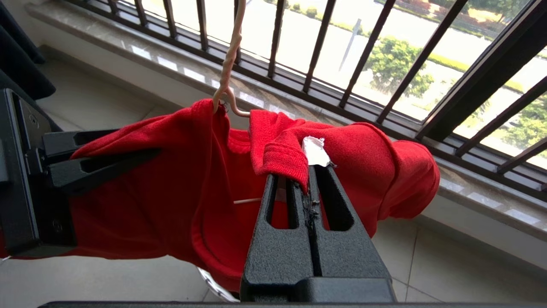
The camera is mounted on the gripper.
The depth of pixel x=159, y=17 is 107.9 cm.
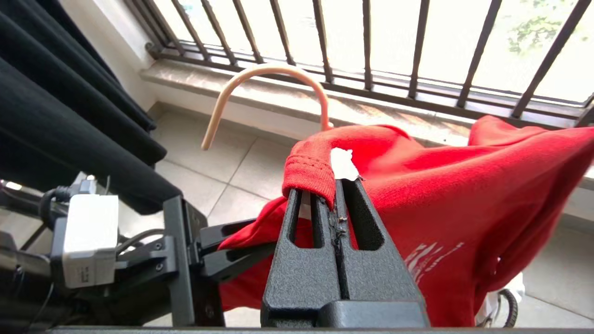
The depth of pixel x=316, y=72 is 103.0 cm.
